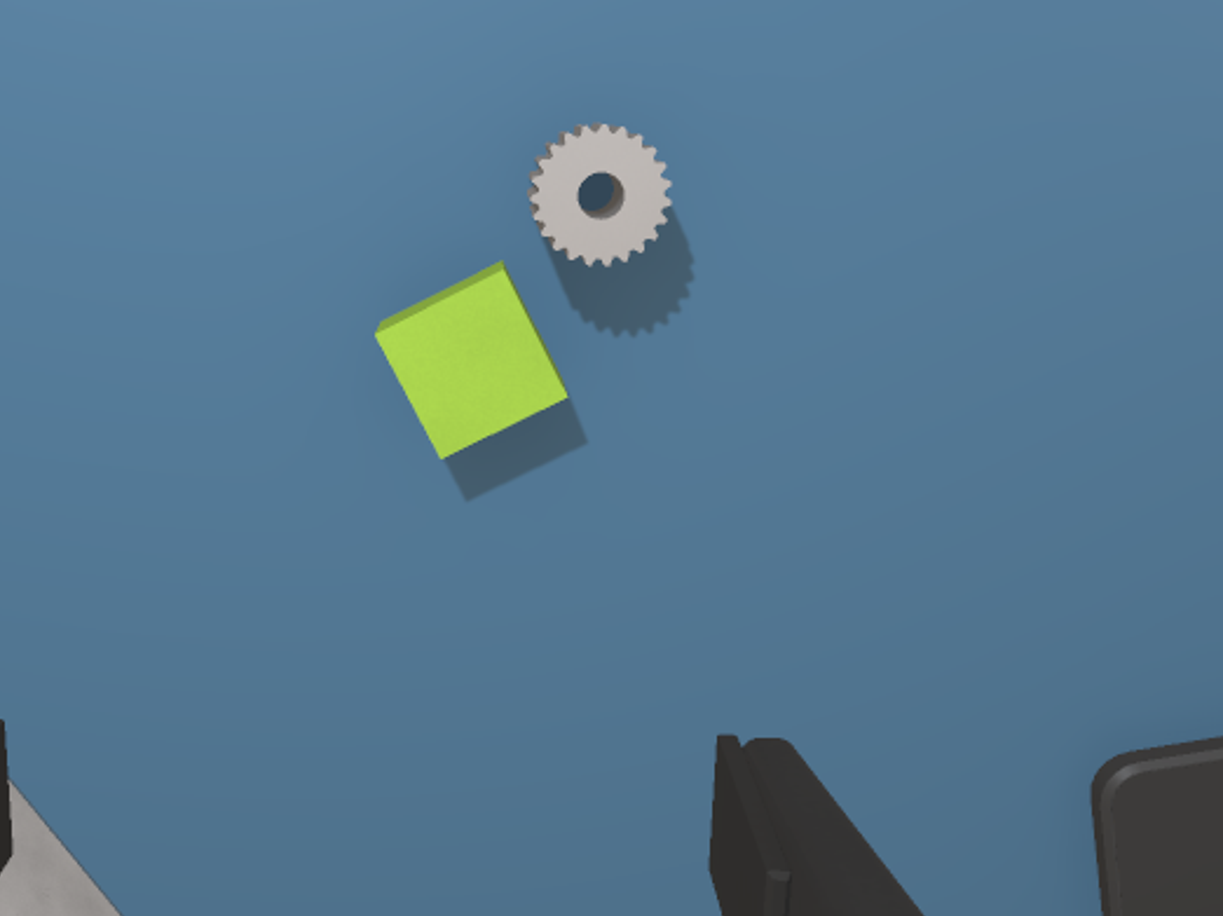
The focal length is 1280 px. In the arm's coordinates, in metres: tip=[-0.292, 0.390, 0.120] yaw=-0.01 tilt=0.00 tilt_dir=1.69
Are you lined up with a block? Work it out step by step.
Block: pixel (472, 359)
Spot straight below the gripper: (434, 400)
Error right in the image ≈ 0.008 m
Error up in the image ≈ 0.009 m
Image right, in the arm's axes = (cos(yaw), sin(yaw)) = (cos(-0.01), sin(-0.01)) = (1.000, -0.010)
Image up, in the arm's axes = (-sin(yaw), cos(yaw)) = (0.010, 1.000)
Move = error right × image right + error up × image up = 0.008 × (1.000, -0.010) + 0.009 × (0.010, 1.000) = (0.008, 0.009) m
New position = tip + move = (-0.292, 0.390) + (0.008, 0.009) = (-0.284, 0.399) m
Length of the move = √(0.008² + 0.009²) = 0.012 m
Lined up (within 0.02 m)? 0.012 < 0.02, so yes
